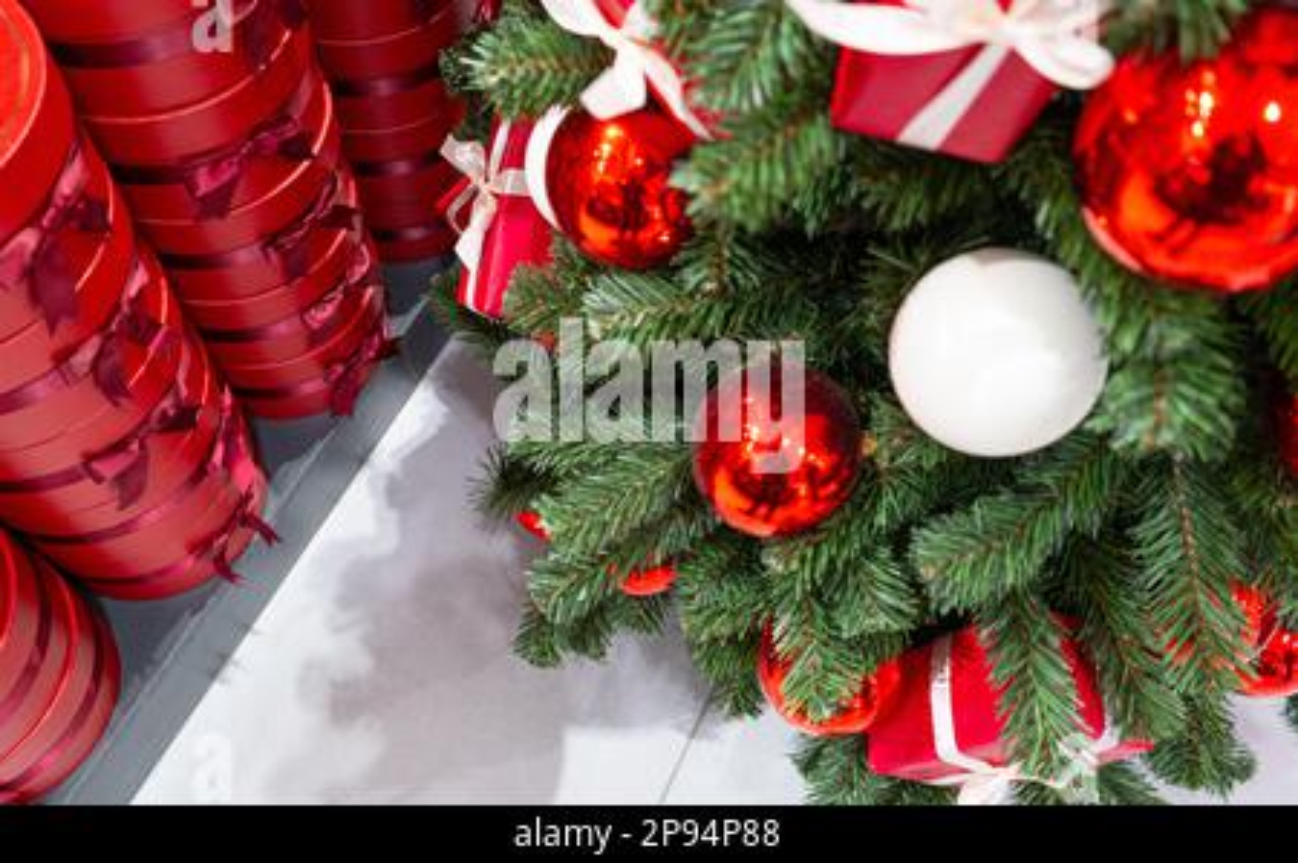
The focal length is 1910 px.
1. Camera-to-glossy red ornament at pixel <777, 451> range? Reply in plain English.
I'd say 881 mm.
2. Find the real distance, not the image one, between the glossy red ornament at pixel <777, 451> and the red gift box at pixel <970, 717>. Reply in plain English.
227 mm or so.
3. What is the depth value of the white christmas bauble at pixel <999, 353>? Reply in plain English.
Estimated at 800 mm.
4. Is the red gift box at pixel <970, 717> in excess of 500 mm from the lens?
Yes
5. Where along the depth axis is the surface at <806, 627>, counting from the camera? Reply in plain English.
Roughly 977 mm.
6. From the camera, how far is the surface at <428, 604>? Reply in plain English.
It's 1315 mm away.
7. Which is closer to the camera if you compare the surface at <1002, 41> and the surface at <289, 616>? Reply in plain English.
The surface at <1002, 41>, it seems.
